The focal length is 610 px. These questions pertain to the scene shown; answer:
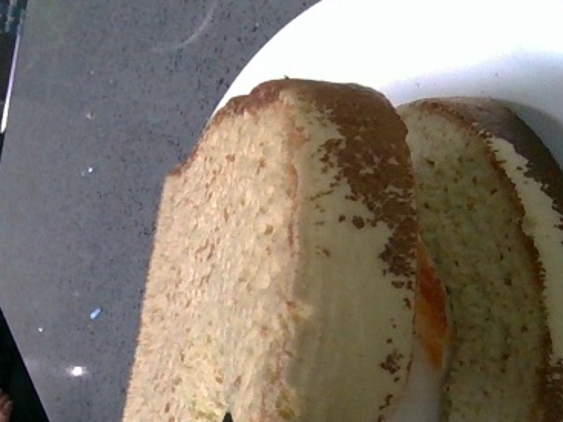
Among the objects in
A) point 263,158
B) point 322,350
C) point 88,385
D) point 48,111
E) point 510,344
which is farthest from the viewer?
point 48,111

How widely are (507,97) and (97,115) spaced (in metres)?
0.36

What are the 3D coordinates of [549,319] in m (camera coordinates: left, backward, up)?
(-0.051, -0.122, -0.021)

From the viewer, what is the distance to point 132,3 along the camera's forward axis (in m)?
0.41

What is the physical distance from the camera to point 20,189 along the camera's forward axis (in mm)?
618

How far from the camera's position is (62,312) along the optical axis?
0.47 meters

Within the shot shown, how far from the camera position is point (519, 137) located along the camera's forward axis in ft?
0.45

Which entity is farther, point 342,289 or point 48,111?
point 48,111

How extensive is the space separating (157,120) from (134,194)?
0.05m

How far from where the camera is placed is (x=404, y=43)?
0.17 metres

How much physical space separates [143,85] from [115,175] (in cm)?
6.5

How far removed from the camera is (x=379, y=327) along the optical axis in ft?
0.25

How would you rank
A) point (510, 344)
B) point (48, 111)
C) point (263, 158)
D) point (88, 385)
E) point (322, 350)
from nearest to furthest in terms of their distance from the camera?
point (322, 350) → point (263, 158) → point (510, 344) → point (88, 385) → point (48, 111)

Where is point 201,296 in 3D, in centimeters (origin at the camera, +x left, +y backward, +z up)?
(1.6, -12.1, -1.7)

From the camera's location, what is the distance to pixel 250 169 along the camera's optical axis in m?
0.10

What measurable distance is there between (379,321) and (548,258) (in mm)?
65

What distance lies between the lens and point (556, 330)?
0.12 m

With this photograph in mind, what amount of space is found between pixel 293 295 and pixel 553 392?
0.07 meters

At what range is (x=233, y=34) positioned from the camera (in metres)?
0.30

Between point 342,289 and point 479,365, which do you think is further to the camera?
point 479,365

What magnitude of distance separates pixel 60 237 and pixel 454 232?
1.385 ft

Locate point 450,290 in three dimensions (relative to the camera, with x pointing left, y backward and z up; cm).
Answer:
(-3.6, -13.4, -1.7)

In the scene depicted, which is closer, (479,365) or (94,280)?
(479,365)
